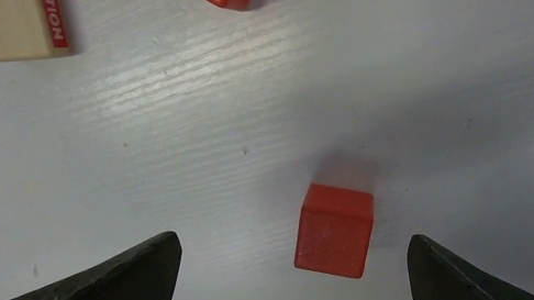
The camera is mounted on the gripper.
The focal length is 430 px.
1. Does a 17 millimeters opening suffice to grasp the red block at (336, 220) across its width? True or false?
False
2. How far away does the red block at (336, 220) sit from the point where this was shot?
17.5 centimeters
